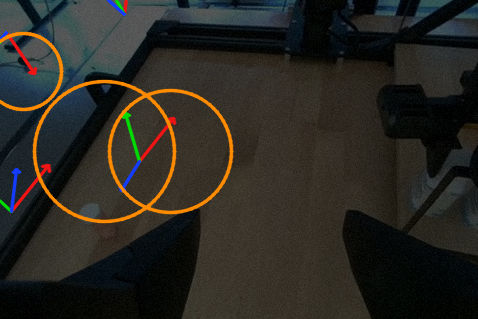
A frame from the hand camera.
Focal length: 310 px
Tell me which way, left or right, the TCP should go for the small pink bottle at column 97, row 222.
Left.
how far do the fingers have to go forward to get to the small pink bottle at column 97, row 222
24.7 cm.
